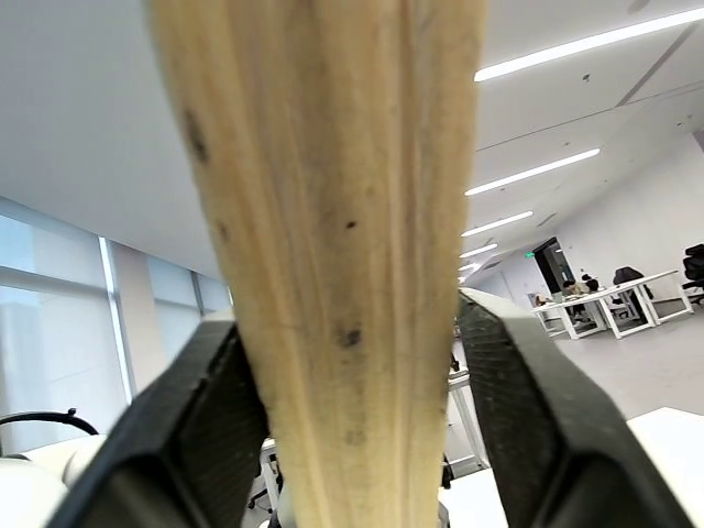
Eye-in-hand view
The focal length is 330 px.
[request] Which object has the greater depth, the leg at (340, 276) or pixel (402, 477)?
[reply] Pixel (402, 477).
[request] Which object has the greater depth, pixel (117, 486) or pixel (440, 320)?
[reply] Pixel (440, 320).
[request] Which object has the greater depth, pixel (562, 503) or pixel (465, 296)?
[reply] Pixel (465, 296).
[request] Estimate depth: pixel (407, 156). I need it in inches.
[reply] 2.1 in.
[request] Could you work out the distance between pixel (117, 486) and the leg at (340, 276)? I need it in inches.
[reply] 1.7 in.
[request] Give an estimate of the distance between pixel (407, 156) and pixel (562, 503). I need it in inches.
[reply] 2.3 in.
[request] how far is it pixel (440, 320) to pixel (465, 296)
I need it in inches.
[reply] 0.9 in.
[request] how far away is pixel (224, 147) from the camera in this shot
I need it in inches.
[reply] 2.0 in.
